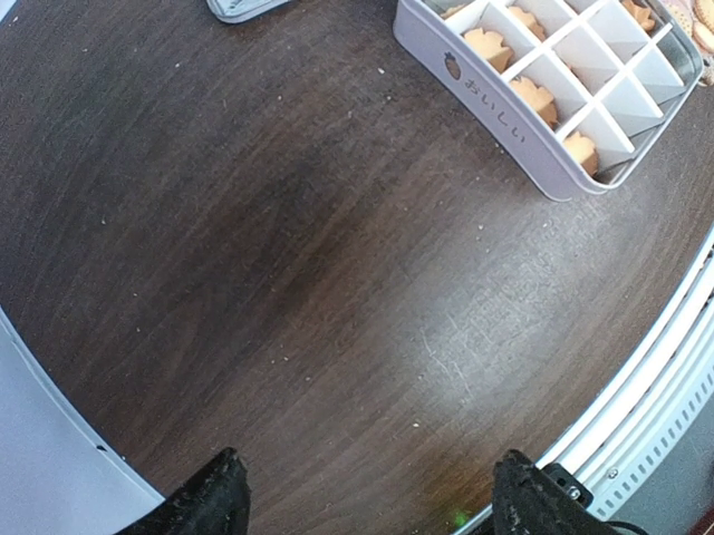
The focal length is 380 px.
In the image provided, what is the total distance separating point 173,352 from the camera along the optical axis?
24.2cm

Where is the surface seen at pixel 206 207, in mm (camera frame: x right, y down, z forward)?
(-108, -48, 235)

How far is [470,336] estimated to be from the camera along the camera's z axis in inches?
9.62

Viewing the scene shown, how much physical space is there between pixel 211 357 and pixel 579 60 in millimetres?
335

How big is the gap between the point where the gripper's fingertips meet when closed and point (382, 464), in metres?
0.178

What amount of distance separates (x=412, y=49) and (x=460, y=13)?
5.1cm

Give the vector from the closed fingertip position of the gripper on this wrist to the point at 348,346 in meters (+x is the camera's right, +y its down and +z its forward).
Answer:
(-0.013, -0.009, 0.150)

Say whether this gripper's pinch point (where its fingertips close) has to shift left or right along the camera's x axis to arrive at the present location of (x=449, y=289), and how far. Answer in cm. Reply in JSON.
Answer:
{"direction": "right", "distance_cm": 5.3}

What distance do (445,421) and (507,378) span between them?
5.3 centimetres

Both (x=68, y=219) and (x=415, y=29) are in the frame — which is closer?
(x=415, y=29)

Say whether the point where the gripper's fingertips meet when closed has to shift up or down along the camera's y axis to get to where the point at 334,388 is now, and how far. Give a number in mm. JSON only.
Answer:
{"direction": "down", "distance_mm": 21}

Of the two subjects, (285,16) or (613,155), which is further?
(285,16)

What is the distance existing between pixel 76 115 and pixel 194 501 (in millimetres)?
317

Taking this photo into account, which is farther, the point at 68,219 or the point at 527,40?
the point at 68,219

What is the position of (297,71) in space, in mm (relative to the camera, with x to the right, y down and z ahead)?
(-48, -142, 229)

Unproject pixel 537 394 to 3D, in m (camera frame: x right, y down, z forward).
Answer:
(0.126, 0.085, 0.249)

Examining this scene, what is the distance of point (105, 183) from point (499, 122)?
0.283 metres

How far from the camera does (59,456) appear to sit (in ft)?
0.776

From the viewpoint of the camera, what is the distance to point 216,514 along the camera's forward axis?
72 millimetres

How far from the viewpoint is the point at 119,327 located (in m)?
0.240

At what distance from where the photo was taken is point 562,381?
24.9cm

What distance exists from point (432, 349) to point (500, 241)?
0.085 m

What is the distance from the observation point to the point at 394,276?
241 mm

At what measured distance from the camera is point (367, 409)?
247 millimetres

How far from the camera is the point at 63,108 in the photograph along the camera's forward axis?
22.5 cm
